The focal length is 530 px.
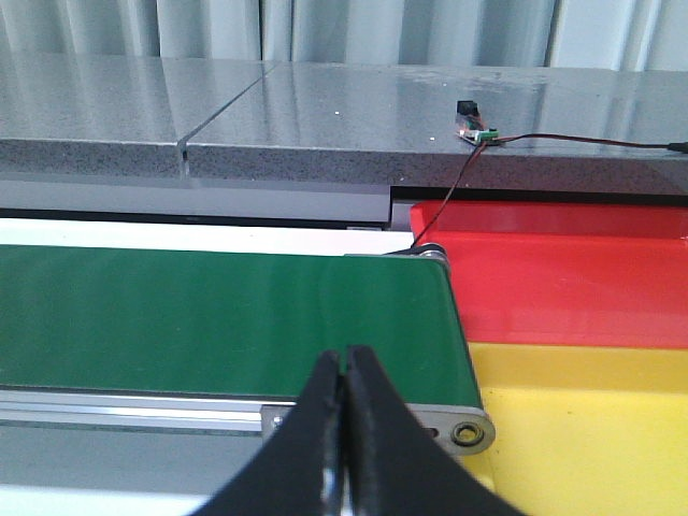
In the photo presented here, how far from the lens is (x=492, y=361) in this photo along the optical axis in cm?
36.9

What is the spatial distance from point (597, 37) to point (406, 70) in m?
0.400

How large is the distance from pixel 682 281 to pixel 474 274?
0.644 feet

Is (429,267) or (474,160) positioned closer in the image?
(429,267)

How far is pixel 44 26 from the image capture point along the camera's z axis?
119.6 cm

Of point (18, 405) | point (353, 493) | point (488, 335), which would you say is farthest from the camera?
point (488, 335)

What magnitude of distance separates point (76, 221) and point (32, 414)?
1.289 feet

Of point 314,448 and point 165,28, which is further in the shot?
point 165,28

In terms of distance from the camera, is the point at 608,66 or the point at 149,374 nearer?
the point at 149,374

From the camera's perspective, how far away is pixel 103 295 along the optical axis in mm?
344

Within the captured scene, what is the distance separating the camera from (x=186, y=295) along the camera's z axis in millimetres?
345

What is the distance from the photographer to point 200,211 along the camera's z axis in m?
0.610

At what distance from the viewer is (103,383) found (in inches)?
10.73

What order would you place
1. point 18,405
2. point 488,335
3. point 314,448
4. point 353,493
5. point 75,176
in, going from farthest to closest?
point 75,176 → point 488,335 → point 18,405 → point 353,493 → point 314,448

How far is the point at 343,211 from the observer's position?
601 mm

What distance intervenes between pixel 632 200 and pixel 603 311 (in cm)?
17.6

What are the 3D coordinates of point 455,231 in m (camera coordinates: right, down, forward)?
(0.128, -0.016, 0.592)

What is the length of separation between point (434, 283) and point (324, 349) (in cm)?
10.3

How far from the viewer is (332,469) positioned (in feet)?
0.236

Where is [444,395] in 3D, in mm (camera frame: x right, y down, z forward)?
(52, 75, 268)

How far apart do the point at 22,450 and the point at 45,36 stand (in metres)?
1.173

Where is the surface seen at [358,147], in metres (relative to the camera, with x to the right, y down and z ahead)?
(0.019, -0.103, 0.559)

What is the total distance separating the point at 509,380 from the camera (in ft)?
1.220
